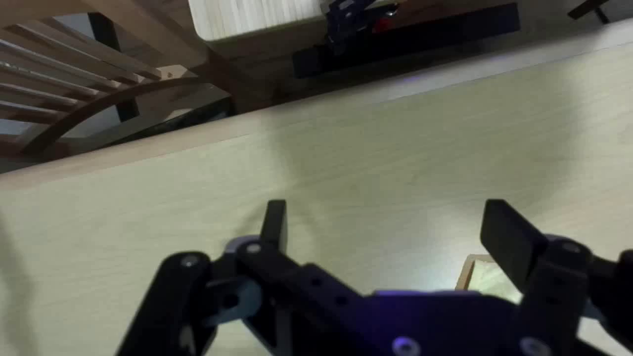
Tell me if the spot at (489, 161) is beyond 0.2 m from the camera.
Yes
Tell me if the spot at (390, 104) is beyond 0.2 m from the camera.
Yes
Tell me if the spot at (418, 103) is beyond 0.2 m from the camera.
Yes
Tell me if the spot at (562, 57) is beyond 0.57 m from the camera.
No
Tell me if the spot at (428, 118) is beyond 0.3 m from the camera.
Yes
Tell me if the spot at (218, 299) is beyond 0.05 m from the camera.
Yes
